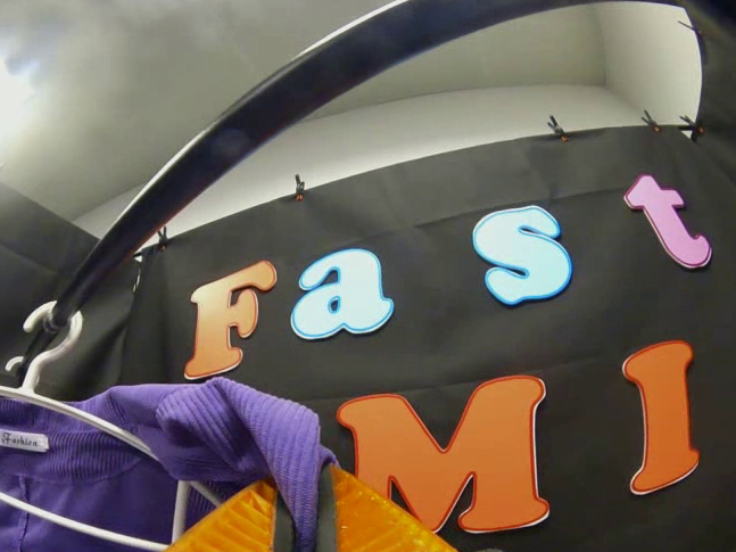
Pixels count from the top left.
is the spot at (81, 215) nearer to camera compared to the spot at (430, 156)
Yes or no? No
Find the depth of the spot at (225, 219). The depth is 1180 mm.
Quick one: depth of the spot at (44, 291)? 816 mm or so.
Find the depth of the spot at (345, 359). About 716 mm from the camera.
